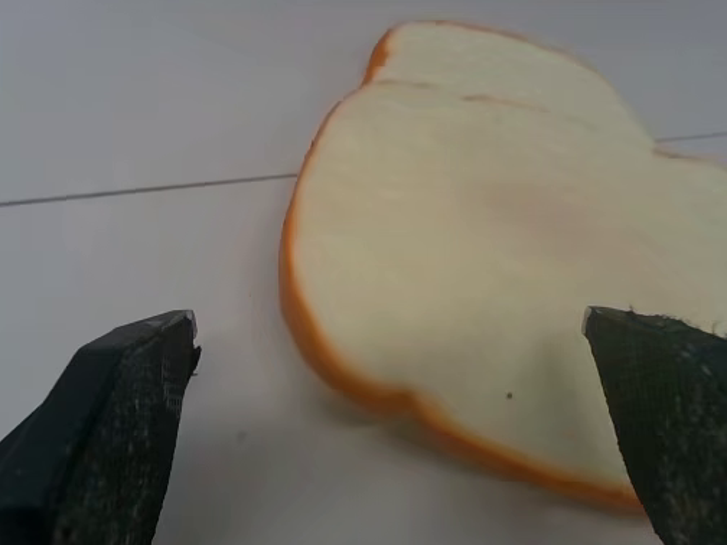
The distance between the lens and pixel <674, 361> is eight centimetres.
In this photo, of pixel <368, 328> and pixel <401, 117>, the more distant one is pixel <401, 117>.
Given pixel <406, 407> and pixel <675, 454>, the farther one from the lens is pixel <406, 407>.
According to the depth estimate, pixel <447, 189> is fourteen centimetres from the camera.
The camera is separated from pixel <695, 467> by seven centimetres.
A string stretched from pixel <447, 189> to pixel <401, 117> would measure three centimetres.
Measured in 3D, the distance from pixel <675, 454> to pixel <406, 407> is four centimetres.
